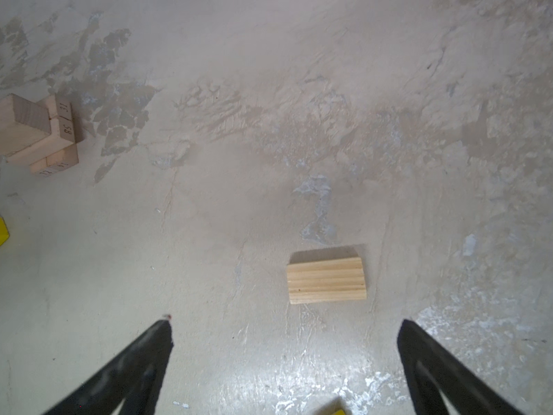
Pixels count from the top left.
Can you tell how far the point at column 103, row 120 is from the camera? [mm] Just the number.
273
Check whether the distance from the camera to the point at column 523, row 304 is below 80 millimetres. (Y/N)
N.
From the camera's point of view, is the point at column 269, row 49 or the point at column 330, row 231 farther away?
point at column 269, row 49
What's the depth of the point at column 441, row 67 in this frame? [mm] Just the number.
190
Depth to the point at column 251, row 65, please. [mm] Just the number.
235
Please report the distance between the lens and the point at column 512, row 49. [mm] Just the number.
179
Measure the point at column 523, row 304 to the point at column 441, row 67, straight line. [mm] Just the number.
181
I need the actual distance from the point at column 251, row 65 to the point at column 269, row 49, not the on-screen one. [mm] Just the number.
22
